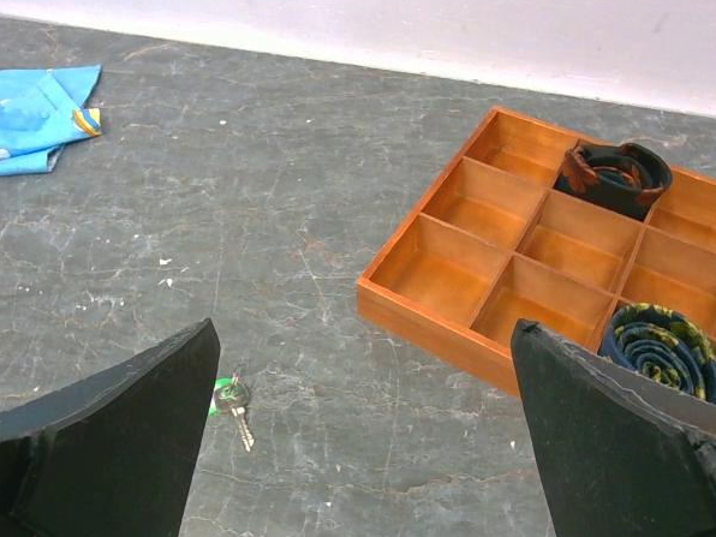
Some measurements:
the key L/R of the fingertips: left
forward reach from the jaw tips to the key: 9.2 cm
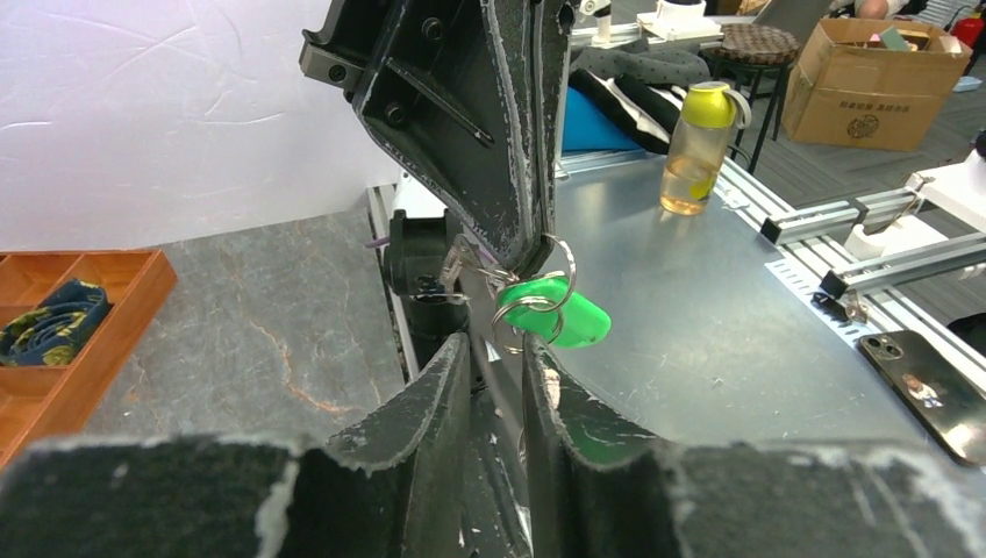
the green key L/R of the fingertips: right
